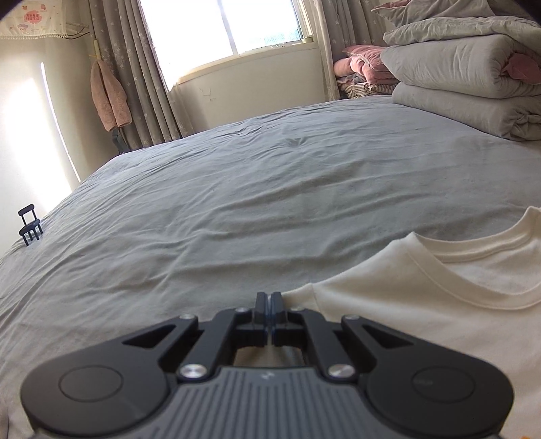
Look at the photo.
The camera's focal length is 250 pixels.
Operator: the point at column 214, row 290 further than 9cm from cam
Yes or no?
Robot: Yes.
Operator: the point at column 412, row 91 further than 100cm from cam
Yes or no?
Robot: No.
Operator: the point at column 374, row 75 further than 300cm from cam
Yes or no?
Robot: No.
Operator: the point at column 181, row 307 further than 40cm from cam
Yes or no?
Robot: No.
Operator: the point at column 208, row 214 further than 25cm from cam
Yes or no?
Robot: Yes.
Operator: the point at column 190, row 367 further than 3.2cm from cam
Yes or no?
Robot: Yes.
